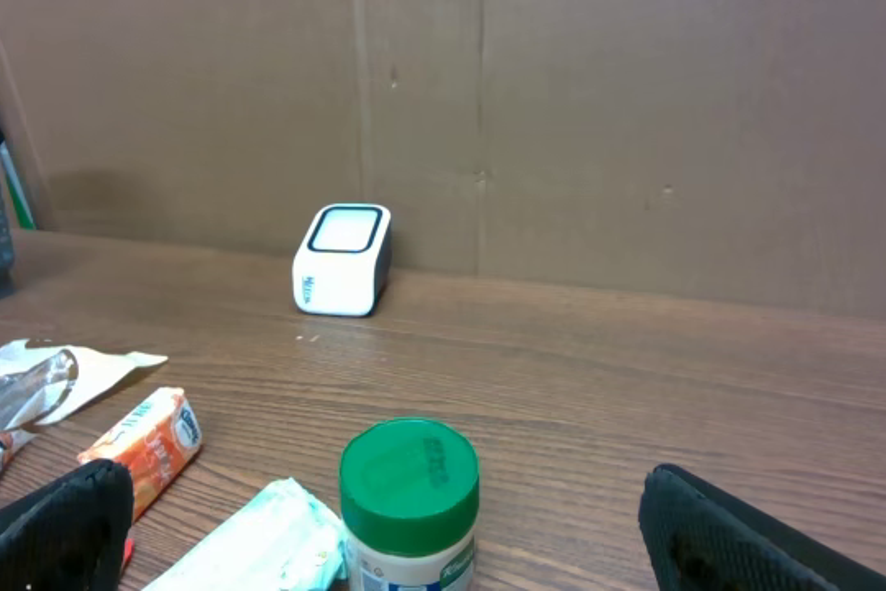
Would the teal wipes packet near 271,550 get closer to the centre if the camera's view shifted right? Answer: no
To hold on to the teal wipes packet near 271,550 for as long as possible while panning, which way should the camera go, right or left? Answer: left
Someone directly behind the camera, looking where it looks, wants to face the snack bag near 151,442. Should they turn left or right? Answer: left
